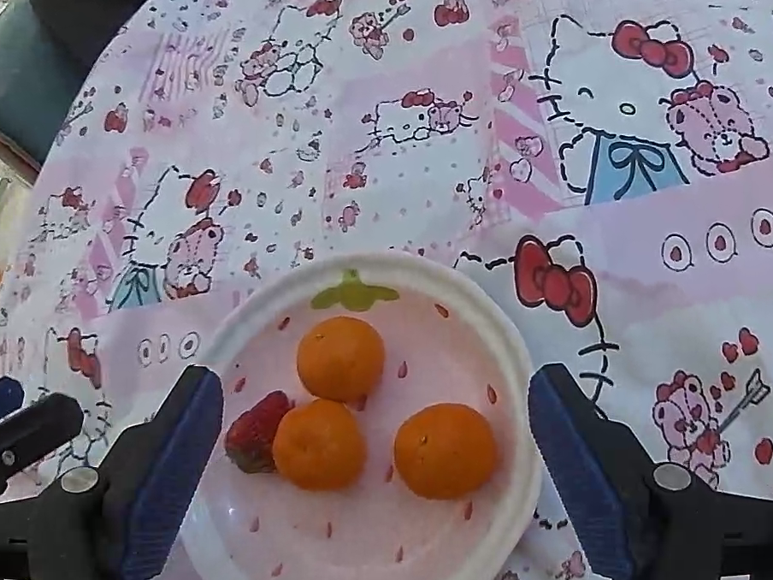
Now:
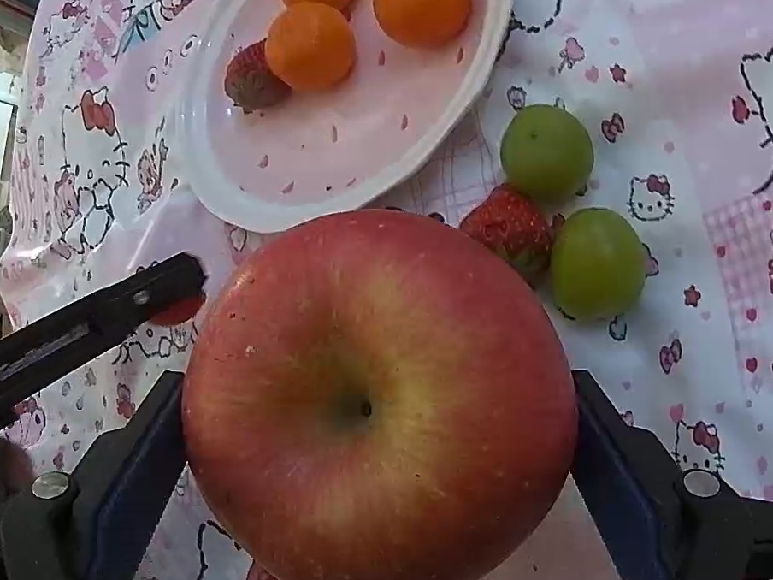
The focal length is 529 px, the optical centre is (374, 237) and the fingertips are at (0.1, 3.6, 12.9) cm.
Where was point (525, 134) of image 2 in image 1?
out of view
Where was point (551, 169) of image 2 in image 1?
out of view
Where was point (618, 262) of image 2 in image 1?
out of view
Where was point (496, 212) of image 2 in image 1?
out of view
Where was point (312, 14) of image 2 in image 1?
[328, 430]
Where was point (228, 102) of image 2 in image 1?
[225, 455]
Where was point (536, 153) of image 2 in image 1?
out of view
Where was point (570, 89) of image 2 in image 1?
out of view
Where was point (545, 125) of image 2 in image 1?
out of view
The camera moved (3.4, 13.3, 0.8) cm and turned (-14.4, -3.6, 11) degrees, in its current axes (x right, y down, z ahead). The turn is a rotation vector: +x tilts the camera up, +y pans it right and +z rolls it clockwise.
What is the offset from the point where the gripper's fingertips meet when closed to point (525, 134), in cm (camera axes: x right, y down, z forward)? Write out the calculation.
Same point in image 1: out of view, so can't triangulate
Depth by eye ≈ 16.4 cm
Right of the camera ≈ 4.9 cm
Down from the camera ≈ -3.3 cm
Offset = (right, down, depth) − fingertips = (4.9, -3.3, 16.4) − (0.1, 3.6, 12.9) = (4.8, -6.9, 3.5) cm
If I closed now, would that point be between the fingertips? no
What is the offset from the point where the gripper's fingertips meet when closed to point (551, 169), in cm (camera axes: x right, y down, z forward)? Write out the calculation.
Same point in image 1: out of view, so can't triangulate
Depth by eye ≈ 15.9 cm
Right of the camera ≈ 5.6 cm
Down from the camera ≈ -2.1 cm
Offset = (right, down, depth) − fingertips = (5.6, -2.1, 15.9) − (0.1, 3.6, 12.9) = (5.5, -5.7, 3.0) cm
If I closed now, would that point be between the fingertips? no
